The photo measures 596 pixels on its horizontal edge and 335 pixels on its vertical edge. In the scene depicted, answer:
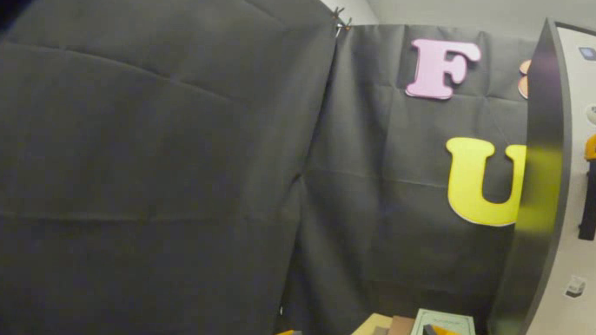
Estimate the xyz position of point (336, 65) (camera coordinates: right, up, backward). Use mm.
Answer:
(147, 514, -1141)

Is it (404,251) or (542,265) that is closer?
(542,265)

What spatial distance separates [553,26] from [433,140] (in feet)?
2.073

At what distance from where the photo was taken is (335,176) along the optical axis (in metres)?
1.009

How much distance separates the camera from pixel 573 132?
294 mm

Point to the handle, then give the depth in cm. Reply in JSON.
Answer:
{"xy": [591, 201], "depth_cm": 23.9}

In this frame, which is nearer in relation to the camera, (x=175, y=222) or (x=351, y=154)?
(x=175, y=222)

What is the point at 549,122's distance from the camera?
38.8cm

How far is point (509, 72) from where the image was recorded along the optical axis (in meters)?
0.811

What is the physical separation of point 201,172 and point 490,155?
92.4cm

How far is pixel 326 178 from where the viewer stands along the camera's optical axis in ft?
3.360

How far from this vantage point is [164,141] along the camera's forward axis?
2.236 ft

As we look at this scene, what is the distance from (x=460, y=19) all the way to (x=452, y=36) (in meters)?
1.760

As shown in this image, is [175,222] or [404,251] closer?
[175,222]

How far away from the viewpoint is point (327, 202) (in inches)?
39.55

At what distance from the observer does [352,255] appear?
94.3 cm

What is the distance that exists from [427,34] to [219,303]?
1458mm

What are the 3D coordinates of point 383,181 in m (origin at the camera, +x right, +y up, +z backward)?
(0.301, -0.056, -0.943)
